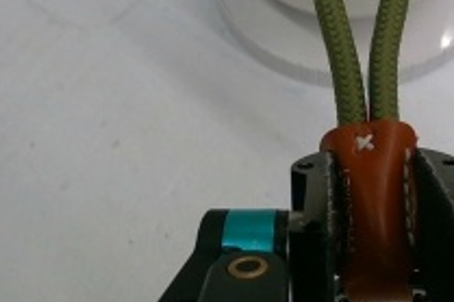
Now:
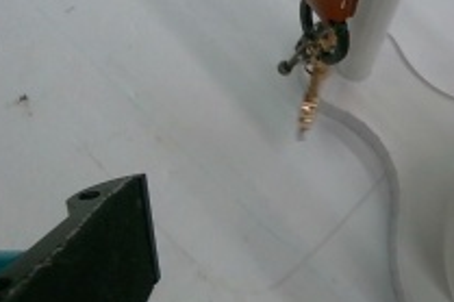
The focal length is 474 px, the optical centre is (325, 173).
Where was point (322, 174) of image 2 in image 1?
out of view
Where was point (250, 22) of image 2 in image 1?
out of view
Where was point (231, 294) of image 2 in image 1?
[77, 29]
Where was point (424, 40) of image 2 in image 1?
out of view
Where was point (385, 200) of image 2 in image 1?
out of view
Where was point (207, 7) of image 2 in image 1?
out of view
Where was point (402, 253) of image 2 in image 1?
out of view
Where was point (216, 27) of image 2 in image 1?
out of view
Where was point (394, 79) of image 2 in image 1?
out of view
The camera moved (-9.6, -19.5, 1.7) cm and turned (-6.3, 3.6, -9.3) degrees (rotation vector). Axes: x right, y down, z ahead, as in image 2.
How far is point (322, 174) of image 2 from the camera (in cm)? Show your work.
In image 1: out of view, so can't triangulate
Depth ~ 25.4 cm
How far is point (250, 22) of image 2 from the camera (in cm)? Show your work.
In image 1: out of view, so can't triangulate
Depth ~ 27.2 cm
